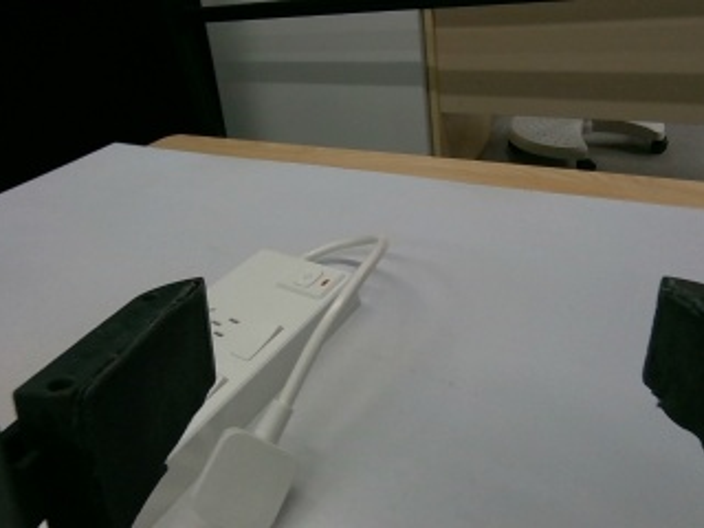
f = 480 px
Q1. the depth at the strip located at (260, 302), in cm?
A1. 30.2cm

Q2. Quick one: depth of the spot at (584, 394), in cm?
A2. 23.6cm

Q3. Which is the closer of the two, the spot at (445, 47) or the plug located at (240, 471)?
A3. The plug located at (240, 471)

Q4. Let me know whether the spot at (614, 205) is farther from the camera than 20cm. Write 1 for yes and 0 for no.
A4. 1

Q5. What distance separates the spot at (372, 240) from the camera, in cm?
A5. 34.7cm

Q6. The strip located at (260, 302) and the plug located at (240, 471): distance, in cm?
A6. 12.1cm

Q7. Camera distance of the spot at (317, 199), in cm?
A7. 46.7cm

